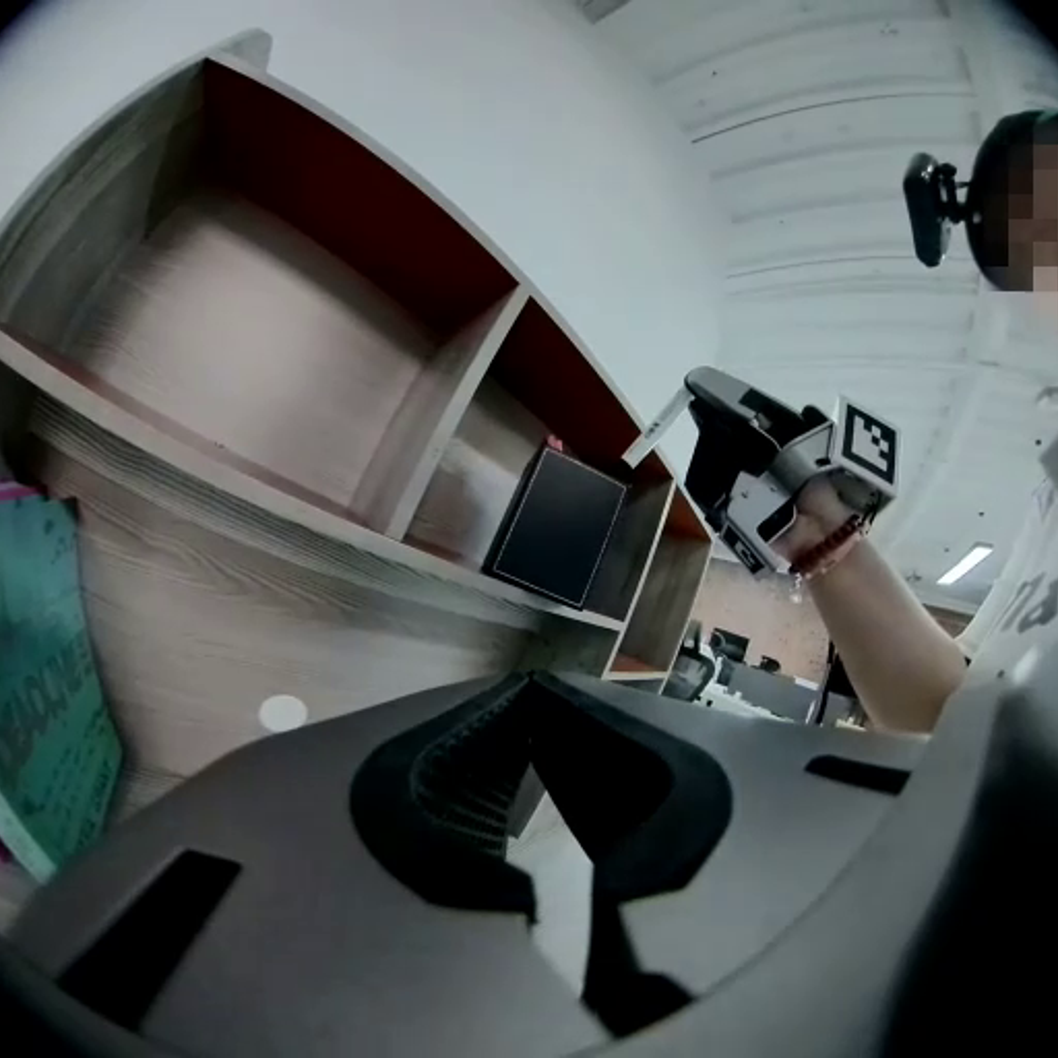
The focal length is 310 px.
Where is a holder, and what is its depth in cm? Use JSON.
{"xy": [561, 527], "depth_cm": 25.2}
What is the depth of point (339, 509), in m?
0.255
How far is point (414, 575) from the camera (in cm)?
30.7
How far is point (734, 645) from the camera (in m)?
3.520
